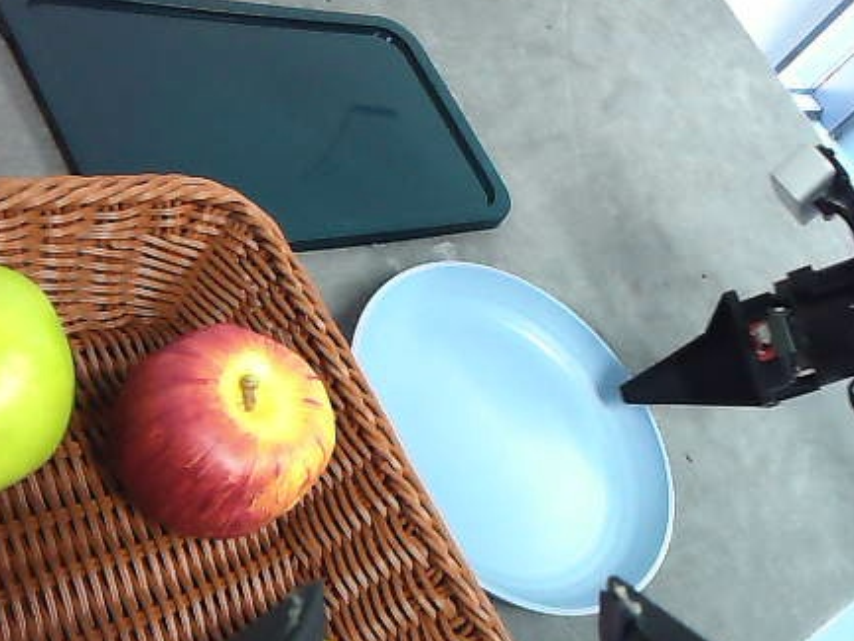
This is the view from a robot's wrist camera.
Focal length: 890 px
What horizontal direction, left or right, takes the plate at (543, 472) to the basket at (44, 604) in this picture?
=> left
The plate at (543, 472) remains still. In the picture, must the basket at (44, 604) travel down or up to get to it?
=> up
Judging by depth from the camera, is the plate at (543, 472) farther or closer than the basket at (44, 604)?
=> farther
